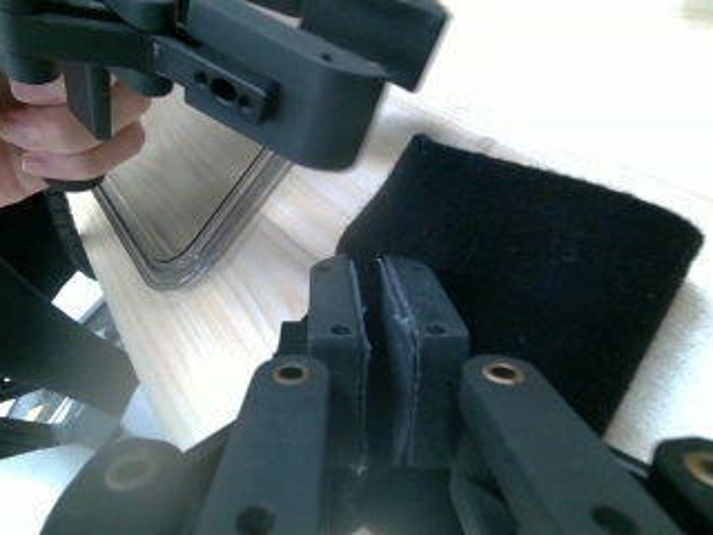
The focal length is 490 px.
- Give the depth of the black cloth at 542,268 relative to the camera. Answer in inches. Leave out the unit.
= 4.3
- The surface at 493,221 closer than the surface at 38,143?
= Yep.
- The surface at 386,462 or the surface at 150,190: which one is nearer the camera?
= surface at 386,462
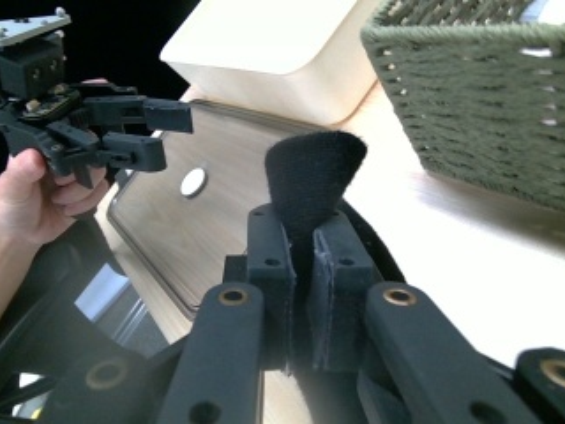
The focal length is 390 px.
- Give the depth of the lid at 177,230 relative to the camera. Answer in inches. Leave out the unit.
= 15.8
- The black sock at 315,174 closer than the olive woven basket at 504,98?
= Yep.
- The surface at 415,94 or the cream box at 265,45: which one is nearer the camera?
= surface at 415,94
